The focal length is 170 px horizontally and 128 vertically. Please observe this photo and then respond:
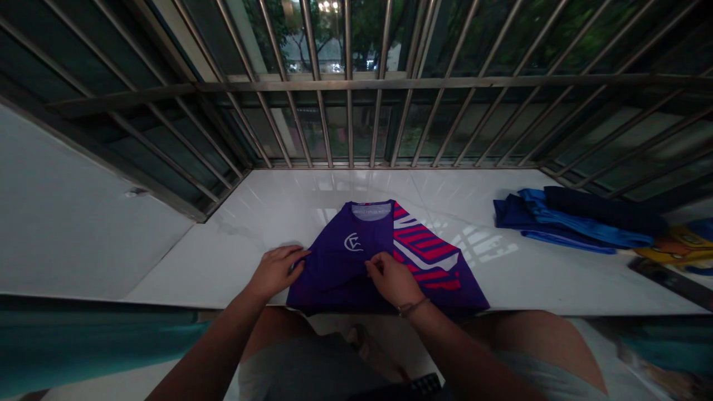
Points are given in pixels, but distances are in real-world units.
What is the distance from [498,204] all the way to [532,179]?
1.334 feet

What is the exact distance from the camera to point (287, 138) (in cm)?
207.9

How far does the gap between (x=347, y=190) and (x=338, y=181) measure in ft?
0.34

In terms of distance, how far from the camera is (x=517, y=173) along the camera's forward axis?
876 millimetres

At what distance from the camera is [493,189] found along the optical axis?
988 millimetres

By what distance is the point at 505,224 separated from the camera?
561 mm

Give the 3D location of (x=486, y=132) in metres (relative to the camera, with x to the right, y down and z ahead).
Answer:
(0.539, -0.328, 0.689)

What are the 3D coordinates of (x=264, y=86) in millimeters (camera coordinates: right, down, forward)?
(-279, -461, 552)

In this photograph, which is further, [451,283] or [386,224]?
[386,224]

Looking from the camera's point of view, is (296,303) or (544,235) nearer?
(296,303)

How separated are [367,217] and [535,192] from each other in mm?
549

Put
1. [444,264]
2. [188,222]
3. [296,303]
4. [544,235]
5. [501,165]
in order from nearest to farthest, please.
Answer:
1. [296,303]
2. [444,264]
3. [544,235]
4. [188,222]
5. [501,165]

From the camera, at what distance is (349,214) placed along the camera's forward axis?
0.61m

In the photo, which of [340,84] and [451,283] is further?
[340,84]

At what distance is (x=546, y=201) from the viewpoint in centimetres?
52.0

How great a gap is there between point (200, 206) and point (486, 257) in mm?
1967

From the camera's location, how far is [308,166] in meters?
0.84

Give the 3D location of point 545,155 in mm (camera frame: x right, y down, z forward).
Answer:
(940, -254, 834)

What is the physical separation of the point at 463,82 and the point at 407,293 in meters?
0.77

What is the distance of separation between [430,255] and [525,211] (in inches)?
14.94

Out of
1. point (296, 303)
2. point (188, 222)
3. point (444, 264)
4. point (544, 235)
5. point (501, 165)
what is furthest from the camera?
point (501, 165)

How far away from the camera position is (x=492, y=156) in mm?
797

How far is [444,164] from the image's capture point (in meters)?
0.85
